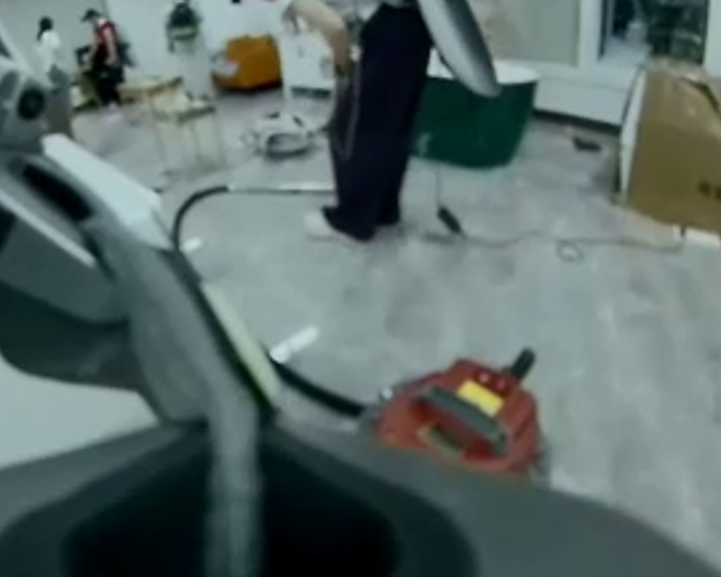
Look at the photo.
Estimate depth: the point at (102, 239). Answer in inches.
5.5 inches
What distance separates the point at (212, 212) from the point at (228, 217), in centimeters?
13.3 centimeters
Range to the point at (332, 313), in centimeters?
142.8 centimeters
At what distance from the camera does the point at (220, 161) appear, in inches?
104.7 inches
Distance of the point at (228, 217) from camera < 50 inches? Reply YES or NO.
NO
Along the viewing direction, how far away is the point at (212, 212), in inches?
80.8 inches
